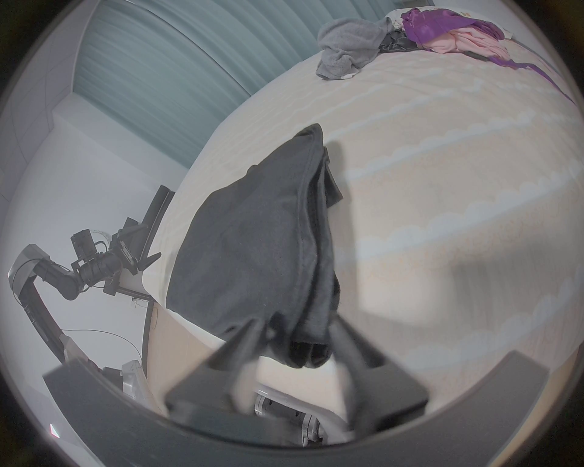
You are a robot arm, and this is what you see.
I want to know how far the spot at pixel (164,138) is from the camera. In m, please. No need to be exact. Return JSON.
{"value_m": 1.59}
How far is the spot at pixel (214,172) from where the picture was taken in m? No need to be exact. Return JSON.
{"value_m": 0.42}
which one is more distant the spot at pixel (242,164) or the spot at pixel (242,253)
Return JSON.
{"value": "spot at pixel (242,164)"}
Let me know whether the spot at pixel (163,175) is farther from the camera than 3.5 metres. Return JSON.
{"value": false}
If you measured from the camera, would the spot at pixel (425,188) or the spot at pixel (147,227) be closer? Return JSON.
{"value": "spot at pixel (425,188)"}
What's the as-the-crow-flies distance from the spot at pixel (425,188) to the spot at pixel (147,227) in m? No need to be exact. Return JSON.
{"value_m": 2.52}
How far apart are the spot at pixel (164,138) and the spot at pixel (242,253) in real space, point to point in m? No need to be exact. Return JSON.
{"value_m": 2.60}
